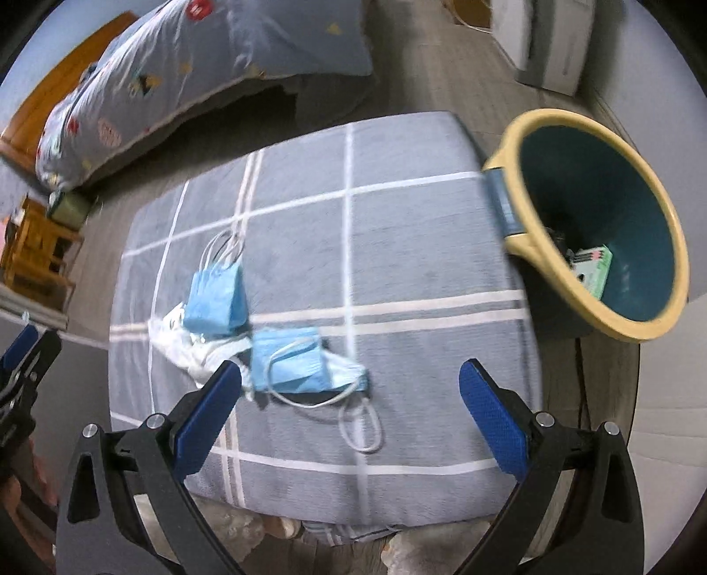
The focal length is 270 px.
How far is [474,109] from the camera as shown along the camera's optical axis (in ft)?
1.77

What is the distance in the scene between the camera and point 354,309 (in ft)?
0.71

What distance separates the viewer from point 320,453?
0.18 m

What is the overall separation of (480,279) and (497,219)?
5.4 centimetres

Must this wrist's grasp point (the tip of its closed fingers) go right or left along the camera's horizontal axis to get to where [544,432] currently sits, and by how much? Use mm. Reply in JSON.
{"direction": "right", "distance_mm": 55}

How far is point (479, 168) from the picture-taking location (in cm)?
22.4

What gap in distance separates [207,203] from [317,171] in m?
0.15

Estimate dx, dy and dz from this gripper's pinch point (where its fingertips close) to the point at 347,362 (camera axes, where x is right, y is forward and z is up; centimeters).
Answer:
(-0.2, 6.1, -1.6)

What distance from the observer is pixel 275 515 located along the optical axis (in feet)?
0.56

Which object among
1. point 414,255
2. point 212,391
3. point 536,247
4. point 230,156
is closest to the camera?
point 212,391

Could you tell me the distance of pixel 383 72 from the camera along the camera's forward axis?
2.179 ft

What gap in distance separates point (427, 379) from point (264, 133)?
2.540ft

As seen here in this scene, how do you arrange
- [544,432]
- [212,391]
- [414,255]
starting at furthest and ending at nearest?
[414,255] → [212,391] → [544,432]

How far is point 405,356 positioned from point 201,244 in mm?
255

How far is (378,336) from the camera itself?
8.01 inches

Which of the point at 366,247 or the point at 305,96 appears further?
the point at 305,96

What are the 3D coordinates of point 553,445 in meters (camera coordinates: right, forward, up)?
(0.056, 0.050, -0.043)

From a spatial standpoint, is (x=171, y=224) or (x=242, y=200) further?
(x=171, y=224)

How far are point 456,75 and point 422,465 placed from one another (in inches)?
37.30

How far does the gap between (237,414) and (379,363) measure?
0.447 ft

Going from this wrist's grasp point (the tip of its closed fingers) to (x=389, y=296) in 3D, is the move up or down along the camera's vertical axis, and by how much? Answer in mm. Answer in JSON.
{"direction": "up", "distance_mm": 31}

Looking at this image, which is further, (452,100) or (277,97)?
(277,97)

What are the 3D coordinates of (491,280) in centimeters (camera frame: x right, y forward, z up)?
(11.0, 19.1, 0.7)

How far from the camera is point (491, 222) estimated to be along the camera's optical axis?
0.20 metres

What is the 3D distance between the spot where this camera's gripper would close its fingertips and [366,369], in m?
0.07

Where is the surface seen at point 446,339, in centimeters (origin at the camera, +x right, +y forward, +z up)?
(7.1, 18.9, -3.7)

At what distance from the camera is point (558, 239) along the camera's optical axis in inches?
11.48
